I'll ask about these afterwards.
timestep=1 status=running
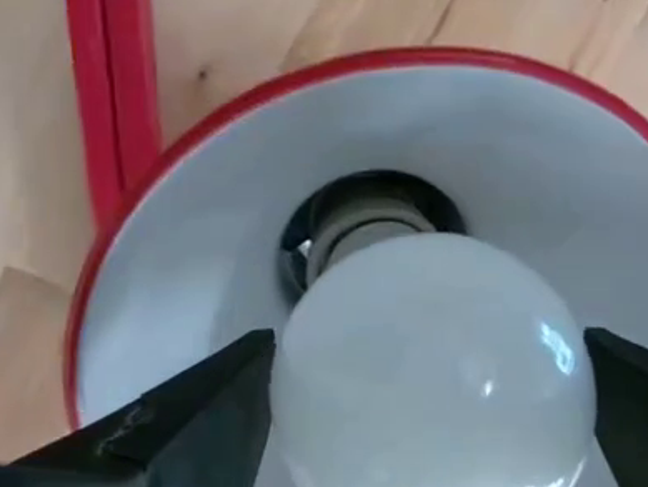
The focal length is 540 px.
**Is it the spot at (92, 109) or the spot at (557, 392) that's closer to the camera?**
spot at (557, 392)

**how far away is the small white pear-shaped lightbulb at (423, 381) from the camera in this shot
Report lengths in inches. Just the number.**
3.4

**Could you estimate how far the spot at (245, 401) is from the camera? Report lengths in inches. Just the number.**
3.4

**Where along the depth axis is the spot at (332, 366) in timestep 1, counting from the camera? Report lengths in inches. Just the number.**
3.5

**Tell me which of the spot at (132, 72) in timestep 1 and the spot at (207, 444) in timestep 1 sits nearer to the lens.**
spot at (207, 444) in timestep 1

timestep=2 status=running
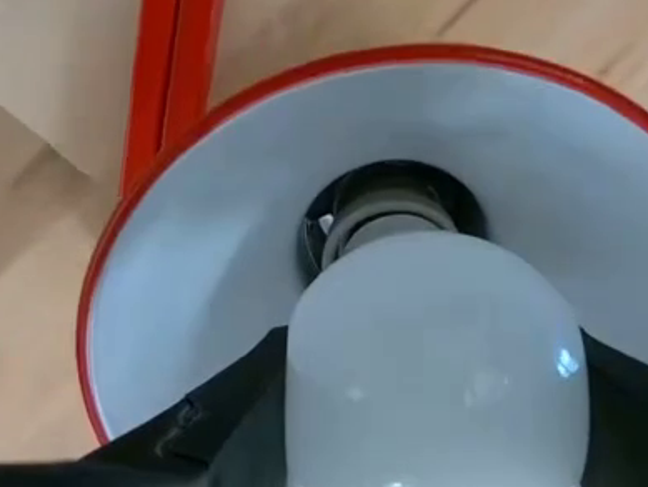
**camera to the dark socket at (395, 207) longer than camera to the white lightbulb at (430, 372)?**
yes

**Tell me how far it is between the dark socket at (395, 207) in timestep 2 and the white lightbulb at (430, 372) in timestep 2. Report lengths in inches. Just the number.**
1.8

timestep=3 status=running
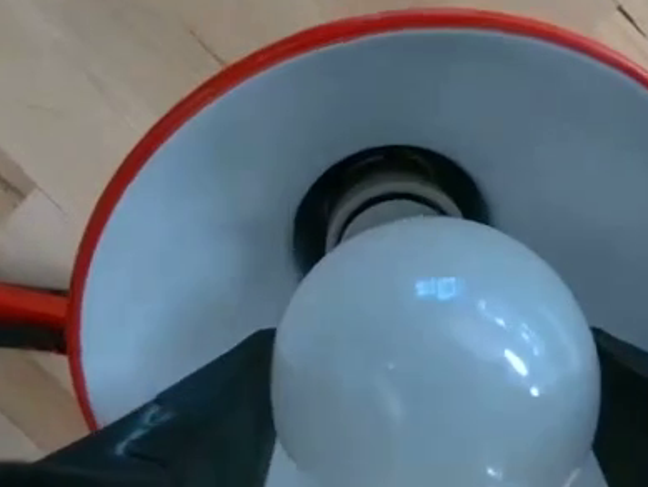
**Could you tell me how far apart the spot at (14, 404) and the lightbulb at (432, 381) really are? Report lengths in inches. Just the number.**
9.1

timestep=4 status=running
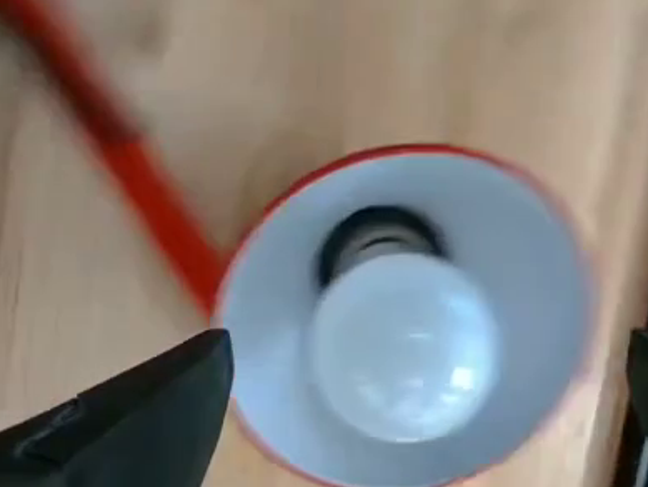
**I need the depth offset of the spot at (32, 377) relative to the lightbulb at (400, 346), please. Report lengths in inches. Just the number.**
4.5

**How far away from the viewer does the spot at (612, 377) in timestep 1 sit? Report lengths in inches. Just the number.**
3.4

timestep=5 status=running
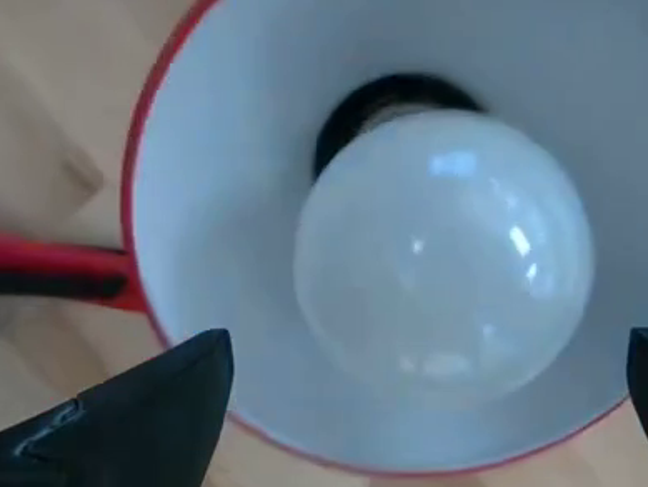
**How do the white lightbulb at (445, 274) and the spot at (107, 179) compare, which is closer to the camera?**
white lightbulb at (445, 274)

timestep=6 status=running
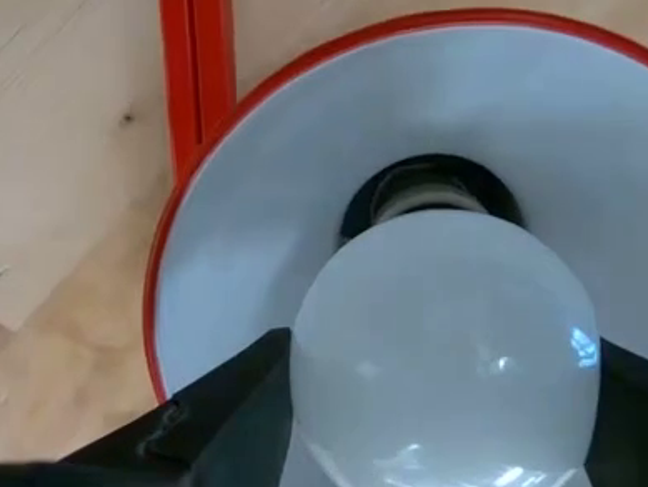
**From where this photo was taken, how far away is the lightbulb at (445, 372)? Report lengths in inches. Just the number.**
3.4

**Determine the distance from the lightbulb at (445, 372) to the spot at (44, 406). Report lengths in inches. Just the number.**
7.7

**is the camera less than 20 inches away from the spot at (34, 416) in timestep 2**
yes

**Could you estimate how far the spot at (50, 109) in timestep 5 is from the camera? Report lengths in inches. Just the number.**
9.8

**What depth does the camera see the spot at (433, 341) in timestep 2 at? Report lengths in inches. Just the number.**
3.3

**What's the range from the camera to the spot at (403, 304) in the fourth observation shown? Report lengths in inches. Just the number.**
6.0

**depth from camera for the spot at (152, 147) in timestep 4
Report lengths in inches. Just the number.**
10.5

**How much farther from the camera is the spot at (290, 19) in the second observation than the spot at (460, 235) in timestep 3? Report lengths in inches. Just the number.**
4.2

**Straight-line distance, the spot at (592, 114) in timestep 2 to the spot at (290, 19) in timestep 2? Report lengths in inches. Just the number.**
5.0

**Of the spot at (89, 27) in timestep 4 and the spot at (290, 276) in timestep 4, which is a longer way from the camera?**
spot at (89, 27) in timestep 4

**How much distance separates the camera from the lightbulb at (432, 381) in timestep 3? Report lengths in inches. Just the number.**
3.1

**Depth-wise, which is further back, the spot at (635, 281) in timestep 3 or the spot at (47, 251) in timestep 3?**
spot at (47, 251) in timestep 3

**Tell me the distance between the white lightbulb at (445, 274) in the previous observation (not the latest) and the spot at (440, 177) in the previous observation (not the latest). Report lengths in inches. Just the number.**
0.7

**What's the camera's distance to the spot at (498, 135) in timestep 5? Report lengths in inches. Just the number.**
3.9

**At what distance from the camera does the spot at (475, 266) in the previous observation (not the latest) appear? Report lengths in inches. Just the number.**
3.8

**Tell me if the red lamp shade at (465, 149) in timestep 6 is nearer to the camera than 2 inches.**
no

